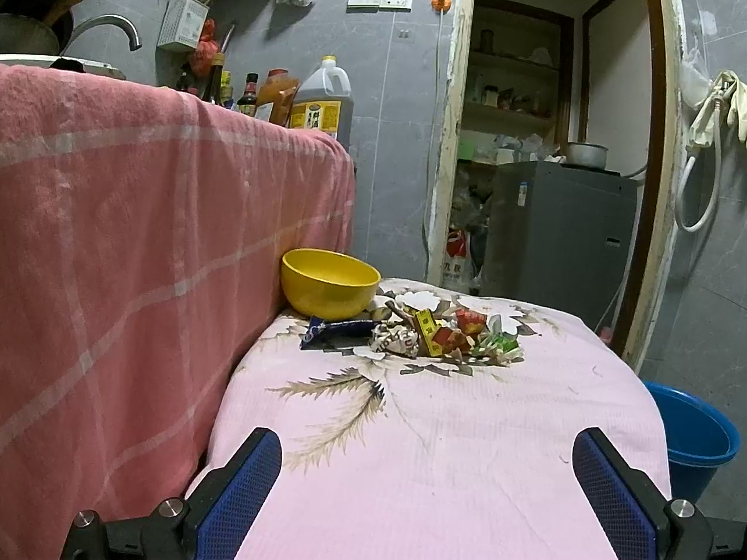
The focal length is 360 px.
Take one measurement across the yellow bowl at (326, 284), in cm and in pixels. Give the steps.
Actual span: about 12.3 cm
Edges: (280, 274), (373, 295)
Span in pixels = sqrt((373 - 280)^2 + (295 - 274)^2) = 95 px
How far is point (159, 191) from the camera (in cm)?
16.2
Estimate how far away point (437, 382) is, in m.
0.333
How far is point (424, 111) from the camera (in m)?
0.779
